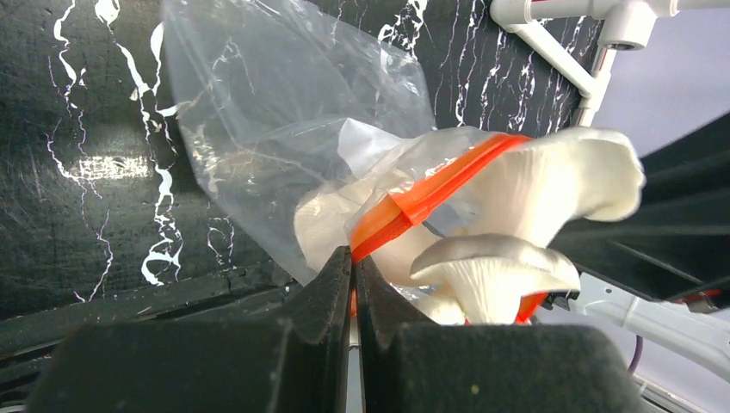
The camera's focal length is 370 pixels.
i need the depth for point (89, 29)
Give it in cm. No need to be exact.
20
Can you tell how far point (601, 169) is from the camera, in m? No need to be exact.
0.14
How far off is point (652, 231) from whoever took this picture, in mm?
152
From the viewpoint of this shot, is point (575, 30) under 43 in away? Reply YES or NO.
YES
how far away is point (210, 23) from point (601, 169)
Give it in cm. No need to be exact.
24
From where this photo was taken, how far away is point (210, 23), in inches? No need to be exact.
9
